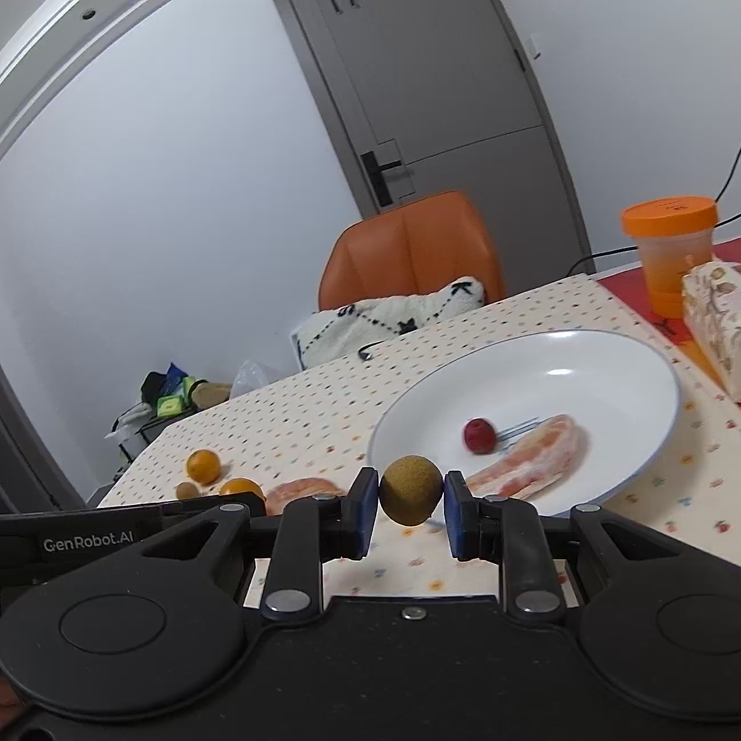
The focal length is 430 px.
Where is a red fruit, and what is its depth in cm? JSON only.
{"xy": [479, 436], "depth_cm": 27.0}
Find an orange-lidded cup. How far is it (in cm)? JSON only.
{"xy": [672, 229], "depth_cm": 29.5}
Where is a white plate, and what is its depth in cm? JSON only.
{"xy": [618, 389], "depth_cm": 25.9}
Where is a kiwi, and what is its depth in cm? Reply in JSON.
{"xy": [412, 482], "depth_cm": 12.5}
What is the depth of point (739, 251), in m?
0.420
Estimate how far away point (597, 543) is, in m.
0.072
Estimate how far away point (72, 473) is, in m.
2.018
